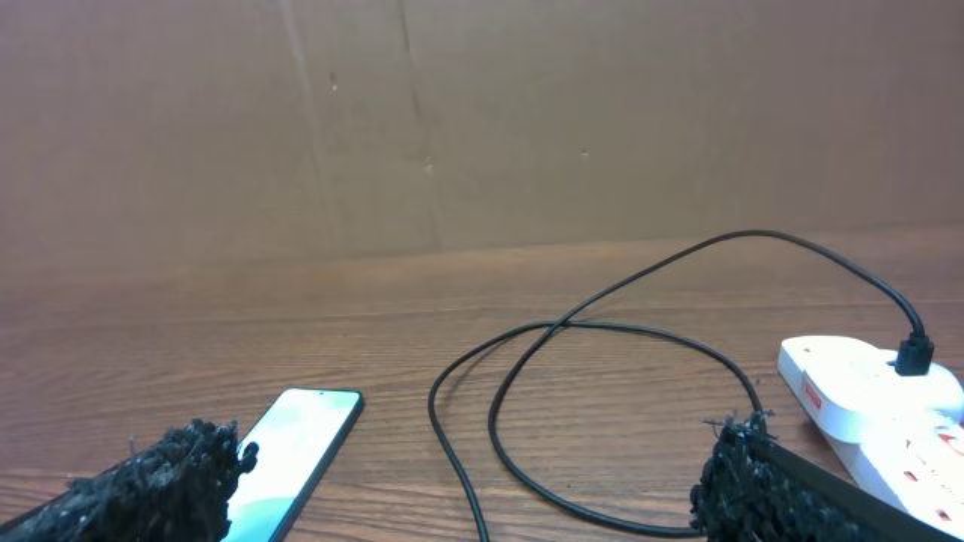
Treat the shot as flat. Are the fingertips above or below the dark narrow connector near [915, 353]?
Below
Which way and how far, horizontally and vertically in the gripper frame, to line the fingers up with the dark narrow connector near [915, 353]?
Right: 23.5 centimeters / down: 7.9 centimeters
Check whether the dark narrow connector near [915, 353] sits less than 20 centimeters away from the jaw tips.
Nope
